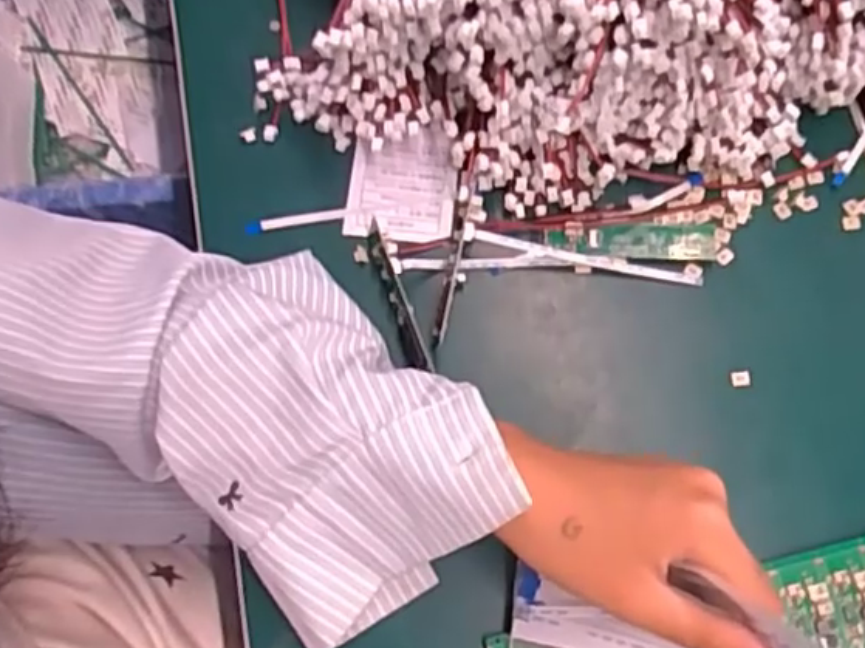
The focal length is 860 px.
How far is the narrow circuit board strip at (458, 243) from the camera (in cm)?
42.9
